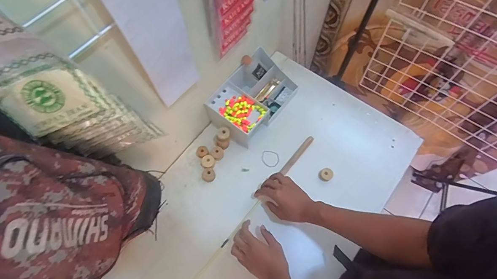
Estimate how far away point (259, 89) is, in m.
0.70
